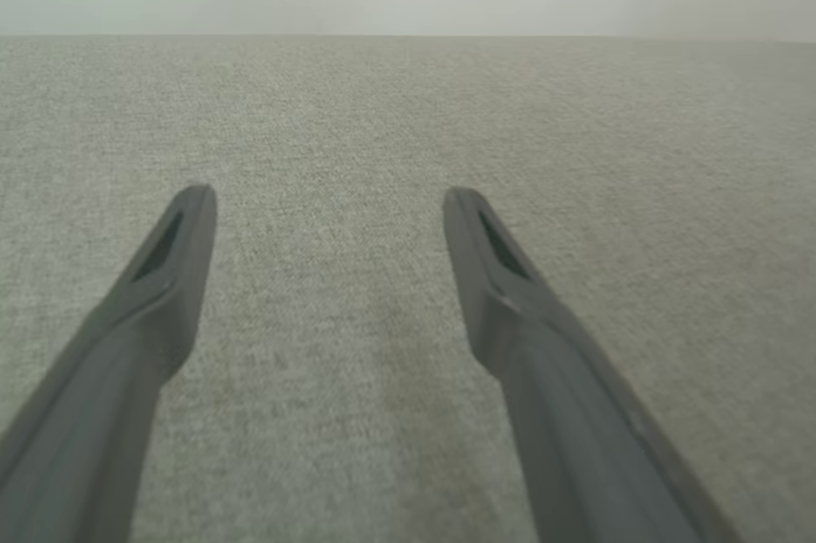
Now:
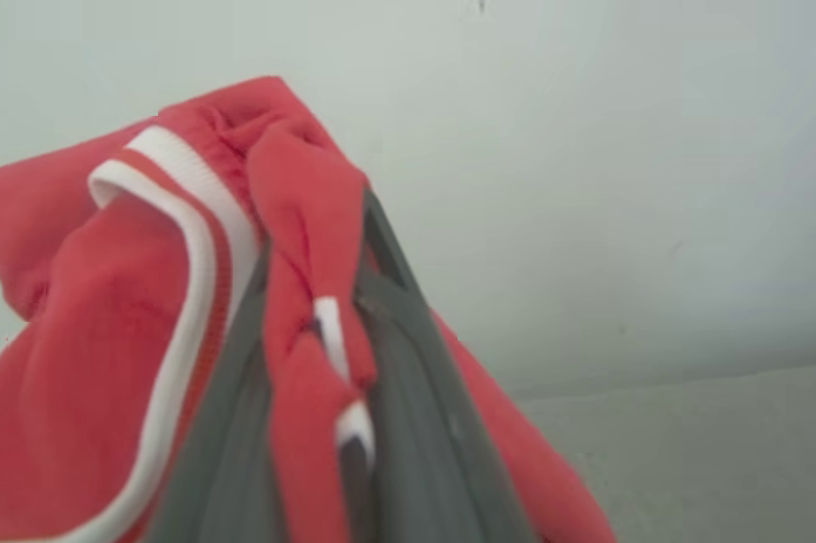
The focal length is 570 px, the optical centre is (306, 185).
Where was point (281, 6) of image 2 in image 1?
out of view
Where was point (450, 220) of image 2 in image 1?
out of view
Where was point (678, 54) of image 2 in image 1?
out of view
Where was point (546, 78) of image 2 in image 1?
out of view
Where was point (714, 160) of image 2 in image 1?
out of view
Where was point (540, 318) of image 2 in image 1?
out of view
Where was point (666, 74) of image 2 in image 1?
out of view
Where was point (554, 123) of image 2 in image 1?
out of view
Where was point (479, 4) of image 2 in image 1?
out of view
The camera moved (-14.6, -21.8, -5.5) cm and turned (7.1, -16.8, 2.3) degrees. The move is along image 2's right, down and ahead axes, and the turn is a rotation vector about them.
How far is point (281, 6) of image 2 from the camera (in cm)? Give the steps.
In image 1: out of view, so can't triangulate
Depth ≈ 38.8 cm
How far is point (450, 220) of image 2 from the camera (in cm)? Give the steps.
In image 1: out of view, so can't triangulate
Depth ≈ 46.7 cm
